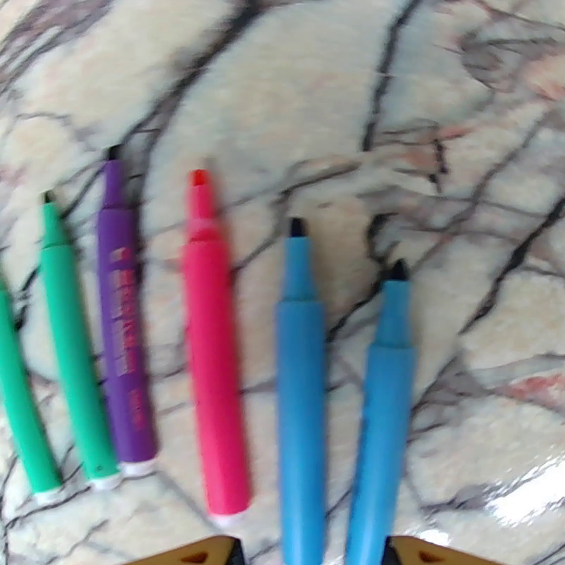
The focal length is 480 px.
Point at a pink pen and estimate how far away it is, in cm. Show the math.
Position in the image: (213, 358)
Edges: (186, 348), (237, 343)
Span in the image = √((237 - 186)² + (348 - 343)²) = 51 px
Physical span ≈ 1.7 cm
Depth = focal length × physical span / span in the image = 480 × 1.7 / 51 = 16.0 cm
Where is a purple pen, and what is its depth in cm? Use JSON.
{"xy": [125, 337], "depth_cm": 15.7}
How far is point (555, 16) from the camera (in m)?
0.133
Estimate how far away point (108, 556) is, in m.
0.174
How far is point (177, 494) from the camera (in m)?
0.165
